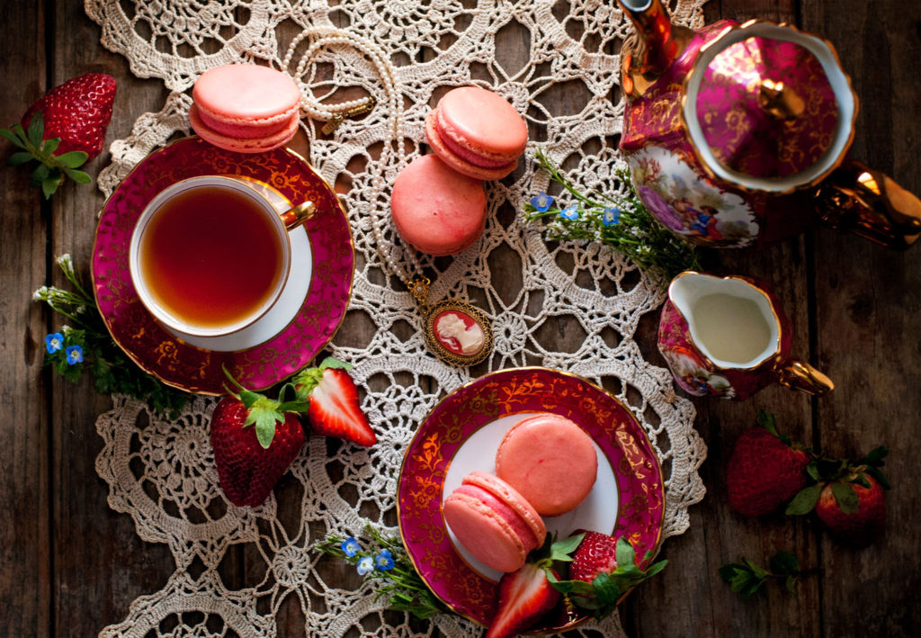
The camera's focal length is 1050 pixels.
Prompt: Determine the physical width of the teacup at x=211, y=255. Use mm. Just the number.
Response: 78

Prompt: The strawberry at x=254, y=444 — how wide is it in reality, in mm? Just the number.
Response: 44

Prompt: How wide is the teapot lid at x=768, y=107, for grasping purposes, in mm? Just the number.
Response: 73

